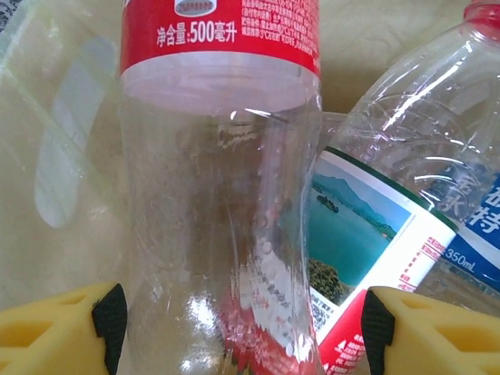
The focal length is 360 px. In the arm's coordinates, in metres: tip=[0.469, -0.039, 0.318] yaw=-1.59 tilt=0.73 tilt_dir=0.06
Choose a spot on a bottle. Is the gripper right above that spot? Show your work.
Bottle: at (420, 149)
Going straight down, the gripper lands at: (248, 297)
Gap right in the image ≈ 0.066 m
Gap up in the image ≈ 0.054 m
Image right, in the arm's axes = (cos(yaw), sin(yaw)) = (cos(-1.59), sin(-1.59)) = (-0.019, -1.000)
Image up, in the arm's axes = (-sin(yaw), cos(yaw)) = (1.000, -0.019)
Move = gap right × image right + gap up × image up = 0.066 × (-0.019, -1.000) + 0.054 × (1.000, -0.019) = (0.053, -0.067) m
New position = tip + move = (0.469, -0.039) + (0.053, -0.067) = (0.522, -0.106) m
Length of the move = √(0.053² + (-0.067)²) = 0.085 m
Lined up (within 0.02 m)? 0.085 ≥ 0.02, so no
